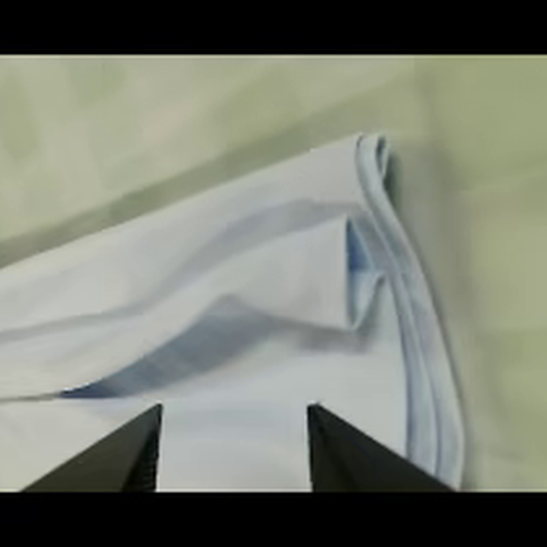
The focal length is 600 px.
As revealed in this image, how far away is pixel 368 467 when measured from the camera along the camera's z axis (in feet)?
0.474

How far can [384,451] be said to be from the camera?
0.511 ft

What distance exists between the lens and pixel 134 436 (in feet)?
0.523

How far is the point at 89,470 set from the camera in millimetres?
135

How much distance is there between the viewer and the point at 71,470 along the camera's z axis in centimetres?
13.5

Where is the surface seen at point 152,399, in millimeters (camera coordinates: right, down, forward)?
(-58, 60, 279)

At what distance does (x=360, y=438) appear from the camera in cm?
16.4

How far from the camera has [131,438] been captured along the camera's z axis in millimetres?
157

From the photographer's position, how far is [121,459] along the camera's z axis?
143 mm

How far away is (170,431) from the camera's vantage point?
0.273 m
